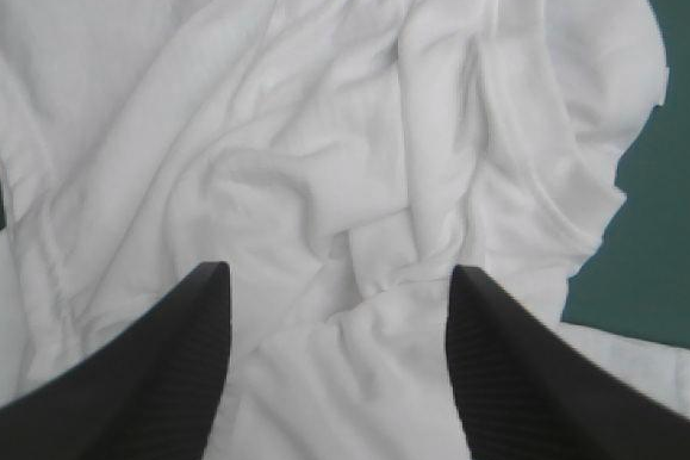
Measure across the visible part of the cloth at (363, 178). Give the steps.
Physical size ~ 23.9 cm
Edges: (0, 178), (613, 178)
Size in the image = 613 - 0 = 613 px
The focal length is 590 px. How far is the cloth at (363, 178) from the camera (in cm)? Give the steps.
Distance from the camera = focal length * physical size / size in the image = 590 * 23.9 / 613 = 23.0 cm
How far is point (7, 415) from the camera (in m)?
0.07
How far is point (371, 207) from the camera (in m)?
0.21
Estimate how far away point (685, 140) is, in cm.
23.2
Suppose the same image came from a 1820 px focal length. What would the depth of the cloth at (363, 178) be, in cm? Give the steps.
Distance from the camera = focal length * physical size / size in the image = 1820 * 23.9 / 613 = 71.0 cm
